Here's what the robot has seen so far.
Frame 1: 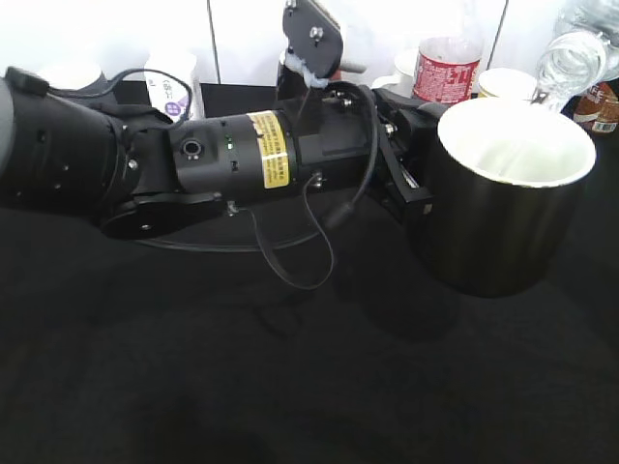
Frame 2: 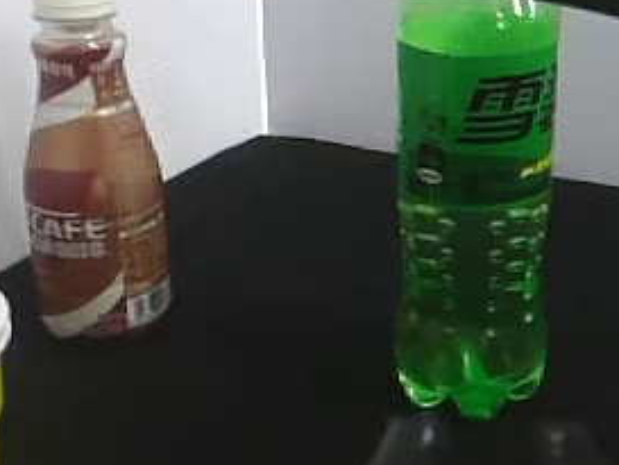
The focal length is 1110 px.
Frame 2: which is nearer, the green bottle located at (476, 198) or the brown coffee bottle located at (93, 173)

The green bottle

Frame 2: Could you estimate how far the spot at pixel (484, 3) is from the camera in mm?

400 mm

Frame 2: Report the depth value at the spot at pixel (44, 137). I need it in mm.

496 mm

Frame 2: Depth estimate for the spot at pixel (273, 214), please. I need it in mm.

651 mm

